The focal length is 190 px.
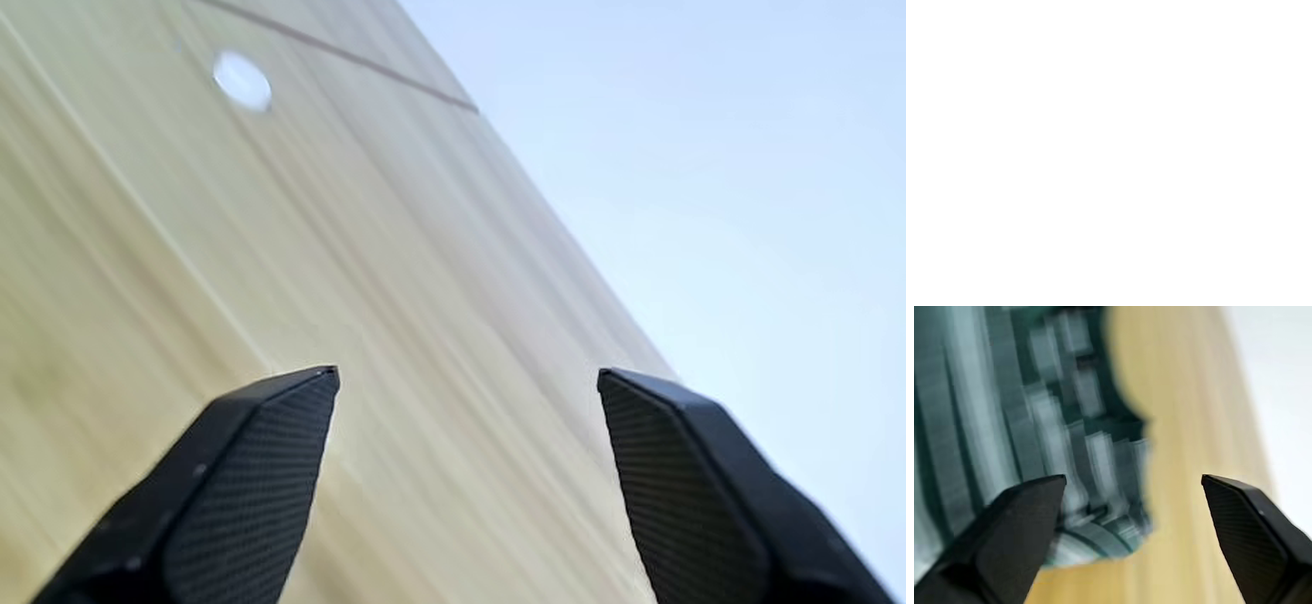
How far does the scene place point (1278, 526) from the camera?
2.18 inches

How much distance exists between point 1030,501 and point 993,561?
0.021m

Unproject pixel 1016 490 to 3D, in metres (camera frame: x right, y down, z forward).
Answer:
(-0.036, 0.009, 0.068)

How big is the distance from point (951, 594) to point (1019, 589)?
2.3 centimetres

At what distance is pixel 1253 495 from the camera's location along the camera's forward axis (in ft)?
0.216

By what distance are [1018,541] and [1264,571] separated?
77 mm

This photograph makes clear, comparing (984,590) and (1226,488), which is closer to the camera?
(984,590)

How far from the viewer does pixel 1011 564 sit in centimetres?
6.1

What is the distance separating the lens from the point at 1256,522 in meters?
0.058

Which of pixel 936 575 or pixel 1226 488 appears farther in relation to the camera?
pixel 1226 488

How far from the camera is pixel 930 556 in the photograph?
9.9 centimetres

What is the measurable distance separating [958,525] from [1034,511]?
0.240 ft

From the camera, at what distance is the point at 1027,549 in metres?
0.068

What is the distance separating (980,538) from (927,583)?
0.014 metres

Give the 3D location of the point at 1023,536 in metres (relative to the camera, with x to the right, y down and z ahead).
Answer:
(-0.032, 0.025, 0.066)

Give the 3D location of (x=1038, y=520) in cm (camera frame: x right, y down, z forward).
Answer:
(-3.1, 2.2, 7.4)

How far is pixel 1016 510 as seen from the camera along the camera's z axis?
6.2cm

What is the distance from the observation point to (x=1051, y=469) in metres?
0.153

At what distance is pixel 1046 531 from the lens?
0.266 feet
